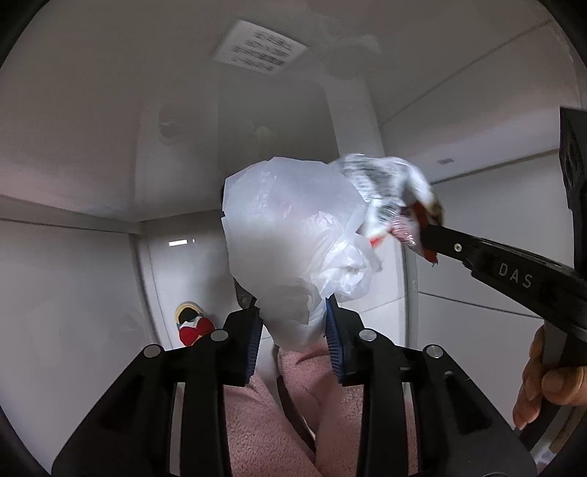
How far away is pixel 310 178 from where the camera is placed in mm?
114

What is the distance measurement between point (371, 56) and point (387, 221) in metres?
0.10

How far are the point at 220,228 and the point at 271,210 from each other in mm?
572

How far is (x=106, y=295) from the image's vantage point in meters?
0.34

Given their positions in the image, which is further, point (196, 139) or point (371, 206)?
point (196, 139)

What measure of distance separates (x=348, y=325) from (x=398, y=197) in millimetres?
95

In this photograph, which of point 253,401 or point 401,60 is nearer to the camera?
point 401,60

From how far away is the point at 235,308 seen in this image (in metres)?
0.65

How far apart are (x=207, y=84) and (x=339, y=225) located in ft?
0.35

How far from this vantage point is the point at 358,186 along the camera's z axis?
0.444 ft

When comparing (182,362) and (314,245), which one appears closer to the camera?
(182,362)

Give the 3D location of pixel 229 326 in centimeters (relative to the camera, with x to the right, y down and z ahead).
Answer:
(-2.6, 3.6, 8.3)

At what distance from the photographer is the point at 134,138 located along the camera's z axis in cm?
13.1

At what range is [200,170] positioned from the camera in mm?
253

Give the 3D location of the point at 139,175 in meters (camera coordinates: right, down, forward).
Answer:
(-0.180, -0.072, 0.212)

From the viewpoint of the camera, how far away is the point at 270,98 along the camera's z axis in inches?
5.13

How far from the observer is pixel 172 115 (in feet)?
0.40
